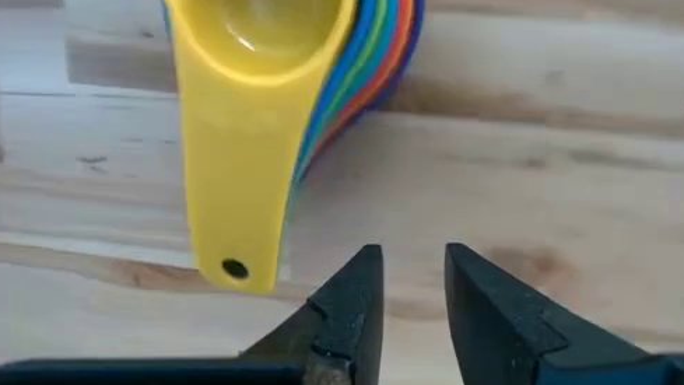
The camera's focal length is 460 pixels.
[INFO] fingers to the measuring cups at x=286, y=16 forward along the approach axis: 5.3 cm
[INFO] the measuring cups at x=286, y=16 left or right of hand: left
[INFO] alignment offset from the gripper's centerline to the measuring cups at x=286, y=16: left 3.8 cm, up 5.5 cm
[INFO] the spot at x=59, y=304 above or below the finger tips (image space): below
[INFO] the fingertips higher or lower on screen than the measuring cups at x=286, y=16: lower
